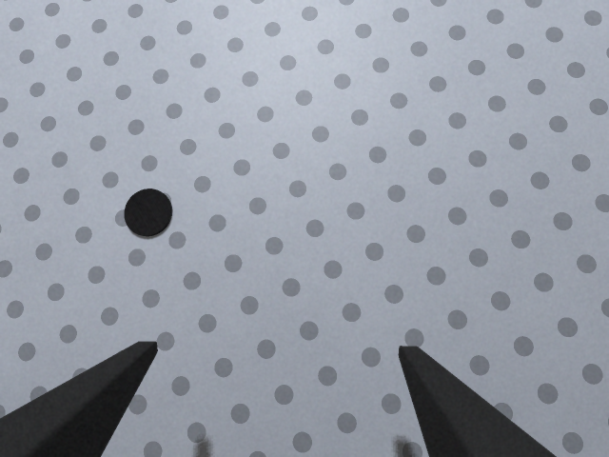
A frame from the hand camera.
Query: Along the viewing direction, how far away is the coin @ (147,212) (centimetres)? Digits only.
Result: 18.3
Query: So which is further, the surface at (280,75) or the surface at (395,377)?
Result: surface at (280,75)
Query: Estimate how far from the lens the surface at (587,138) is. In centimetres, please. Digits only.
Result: 17.9
